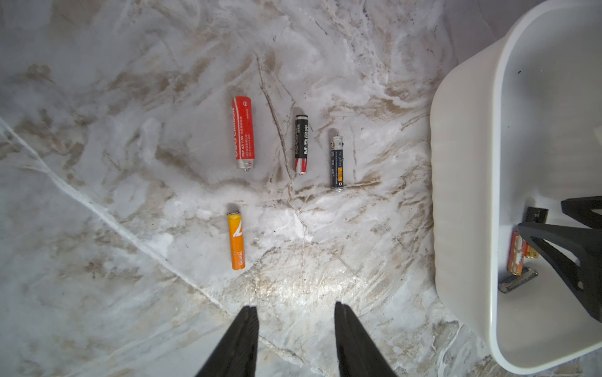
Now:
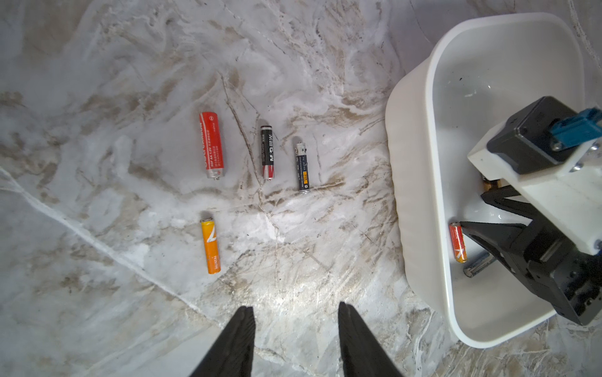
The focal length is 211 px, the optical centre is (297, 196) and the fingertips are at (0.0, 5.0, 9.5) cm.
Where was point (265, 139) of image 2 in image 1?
[300, 129]
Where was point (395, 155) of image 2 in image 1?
[438, 155]
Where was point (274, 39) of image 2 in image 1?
[316, 18]
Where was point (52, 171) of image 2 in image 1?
[79, 152]
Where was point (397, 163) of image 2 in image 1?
[438, 164]
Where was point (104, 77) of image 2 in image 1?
[134, 53]
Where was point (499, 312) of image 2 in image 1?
[543, 334]
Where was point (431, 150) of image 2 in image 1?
[492, 148]
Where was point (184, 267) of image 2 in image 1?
[207, 260]
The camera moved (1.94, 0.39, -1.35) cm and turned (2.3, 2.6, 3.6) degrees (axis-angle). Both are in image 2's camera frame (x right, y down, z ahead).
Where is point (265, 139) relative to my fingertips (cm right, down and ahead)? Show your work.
Same point in image 1: (300, 129)
Lens distortion: small
Without the rotation = (300, 129) rotated by (-2.3, -2.6, -3.6) degrees = (287, 138)
Disparity in x = 287 - 265 = 22 px
Pixels from centre = 287 - 297 = -10 px
Depth = (focal length · move right - pixels from centre · move ahead) / disparity = (211 · 1.94 - (-10) · (-1.35)) / 22 = (409.34 - 13.5) / 22 = 395.84 / 22 = 18.0 cm
Right of the camera ≈ -2.7 cm
Down from the camera ≈ -4.5 cm
From the fingertips = (right, down, depth) - fingertips = (-2.7, -4.5, 18.0) - (0.0, 5.0, 9.5) = (-2.7, -9.5, 8.5) cm
Would closing now pinch that exact spot? no
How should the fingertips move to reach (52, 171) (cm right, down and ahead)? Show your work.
Same point in image 1: (79, 152)
Lens distortion: small
Without the rotation = (79, 152) rotated by (-2.3, -2.6, -3.6) degrees = (58, 173)
Disparity in x = 58 - 52 = 6 px, too small to triangulate
Estimated depth ≈ 15.3 cm
Right of the camera = (x - centre x) · depth / focal length = (52 - 297) · 15.3 / 211 = -17.8 cm
Down from the camera = (y - centre y) · depth / focal length = (171 - 196) · 15.3 / 211 = -1.8 cm
From the fingertips = (right, down, depth) - fingertips = (-17.8, -1.8, 15.3) - (0.0, 5.0, 9.5) = (-17.8, -6.8, 5.8) cm
Would closing now pinch that exact spot? no
